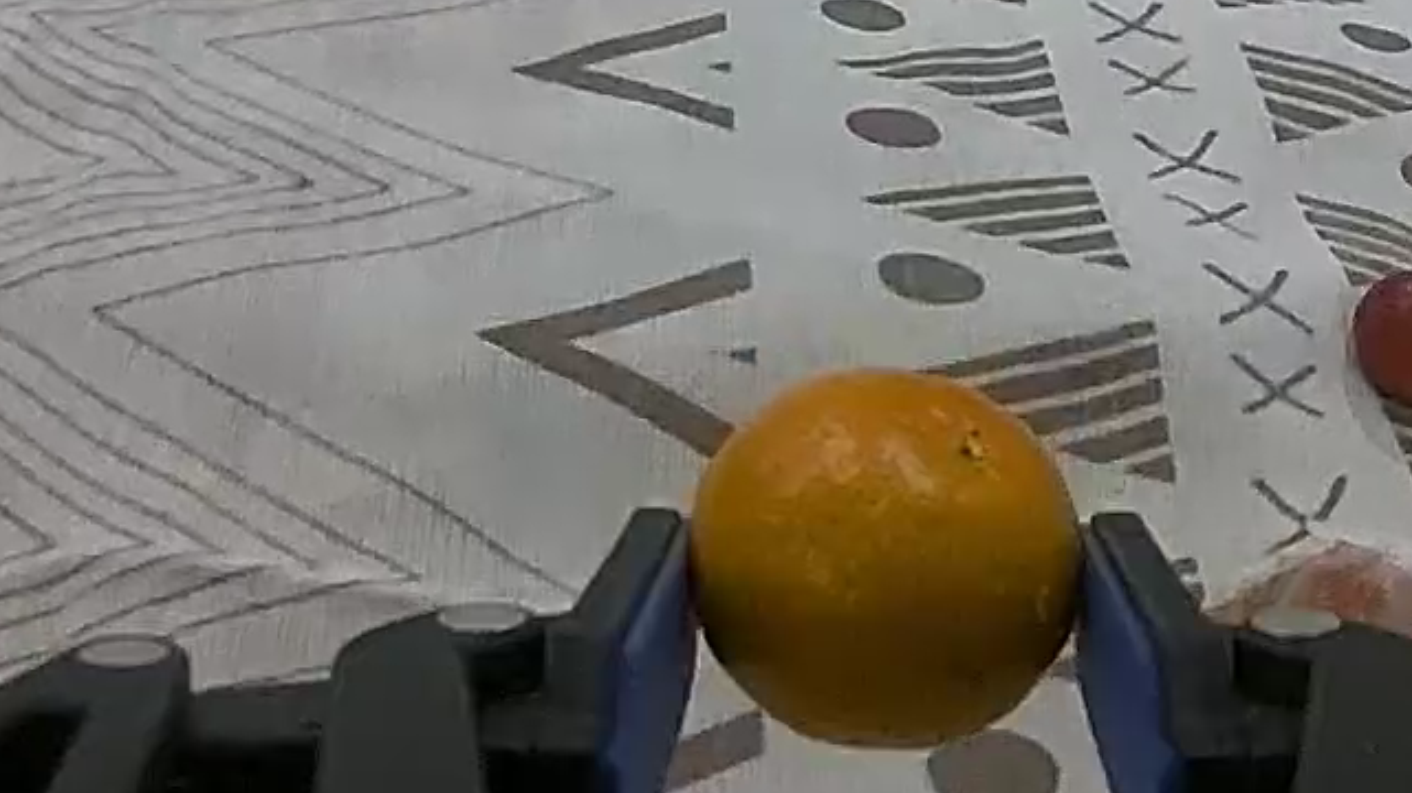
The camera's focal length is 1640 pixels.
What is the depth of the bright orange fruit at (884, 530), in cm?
14.4
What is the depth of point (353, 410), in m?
0.234
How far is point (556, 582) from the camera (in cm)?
22.2
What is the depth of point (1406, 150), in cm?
35.4
